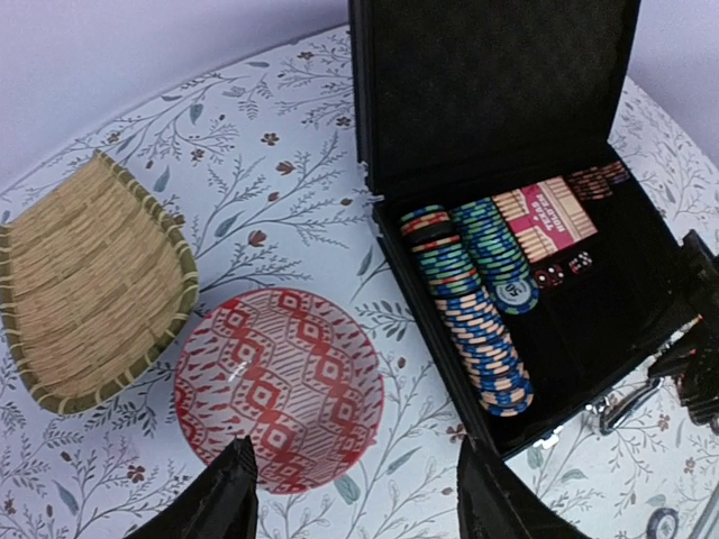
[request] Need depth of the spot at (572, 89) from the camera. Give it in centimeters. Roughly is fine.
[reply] The spot at (572, 89) sits about 29cm away.
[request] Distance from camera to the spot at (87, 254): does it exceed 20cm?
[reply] yes
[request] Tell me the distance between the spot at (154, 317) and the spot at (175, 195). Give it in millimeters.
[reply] About 117mm, straight-line.
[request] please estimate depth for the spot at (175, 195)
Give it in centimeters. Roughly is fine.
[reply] The spot at (175, 195) sits about 31cm away.
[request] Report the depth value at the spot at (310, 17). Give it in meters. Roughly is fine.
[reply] 0.42m from the camera.
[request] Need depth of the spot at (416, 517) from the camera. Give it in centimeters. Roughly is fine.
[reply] Somewhere near 22cm.
